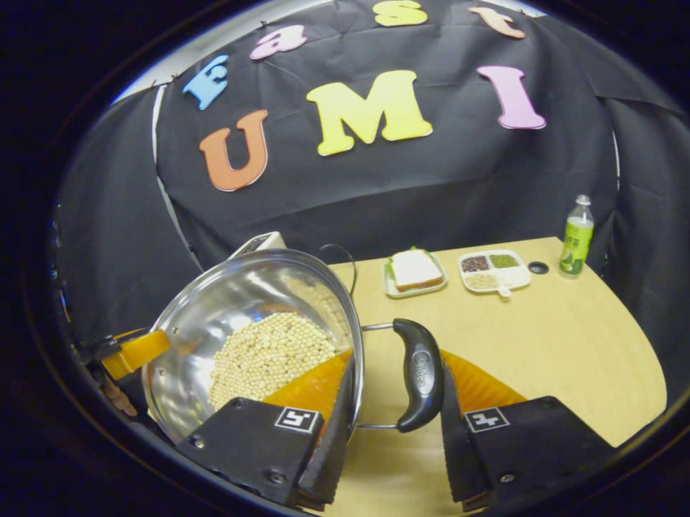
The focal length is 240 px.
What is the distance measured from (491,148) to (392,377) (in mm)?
747

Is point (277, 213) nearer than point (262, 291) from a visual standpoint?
No

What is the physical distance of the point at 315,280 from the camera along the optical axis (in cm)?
20.8

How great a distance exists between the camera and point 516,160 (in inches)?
20.39

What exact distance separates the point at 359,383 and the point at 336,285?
0.298ft

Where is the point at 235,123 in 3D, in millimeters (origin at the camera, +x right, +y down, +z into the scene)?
(-426, -535, 621)

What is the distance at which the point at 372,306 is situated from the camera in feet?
1.657

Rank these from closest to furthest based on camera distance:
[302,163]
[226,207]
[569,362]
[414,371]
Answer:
[414,371] < [569,362] < [302,163] < [226,207]

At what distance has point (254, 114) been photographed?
613 mm

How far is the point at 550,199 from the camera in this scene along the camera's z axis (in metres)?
0.536

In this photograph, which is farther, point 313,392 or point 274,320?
point 274,320

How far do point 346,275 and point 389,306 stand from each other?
0.656 feet

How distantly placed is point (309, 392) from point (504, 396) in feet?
0.287

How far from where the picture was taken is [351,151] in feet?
2.143

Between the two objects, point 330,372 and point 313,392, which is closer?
point 313,392

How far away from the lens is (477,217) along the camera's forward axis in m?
0.658

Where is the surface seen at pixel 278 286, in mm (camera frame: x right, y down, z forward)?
(-77, 35, 254)

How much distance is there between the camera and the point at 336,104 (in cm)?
58.5

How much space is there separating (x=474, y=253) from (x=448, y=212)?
209 millimetres

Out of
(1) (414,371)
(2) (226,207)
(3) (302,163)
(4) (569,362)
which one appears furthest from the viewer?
(2) (226,207)

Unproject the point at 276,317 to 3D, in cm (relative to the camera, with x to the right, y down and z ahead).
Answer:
(-8.4, 7.7, 25.8)

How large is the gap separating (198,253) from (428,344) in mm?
1093

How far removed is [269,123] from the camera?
629 mm
